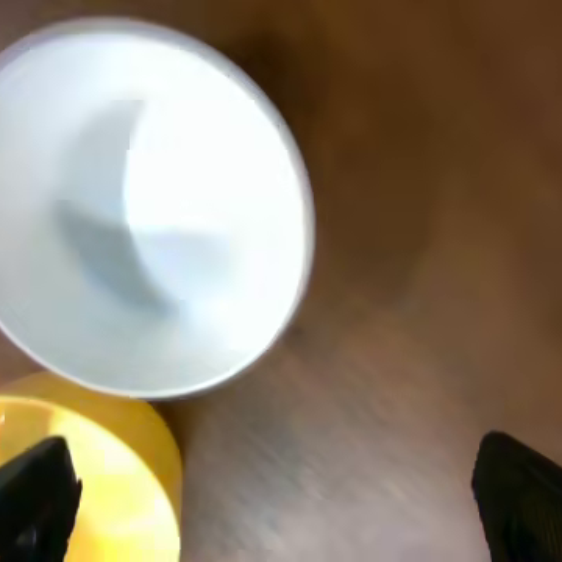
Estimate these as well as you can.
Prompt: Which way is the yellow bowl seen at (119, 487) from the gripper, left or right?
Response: left

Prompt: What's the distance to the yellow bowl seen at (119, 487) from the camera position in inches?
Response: 9.7 in

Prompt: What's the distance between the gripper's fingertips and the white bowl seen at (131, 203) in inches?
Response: 5.5 in

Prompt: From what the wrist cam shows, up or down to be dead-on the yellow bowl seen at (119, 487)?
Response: down

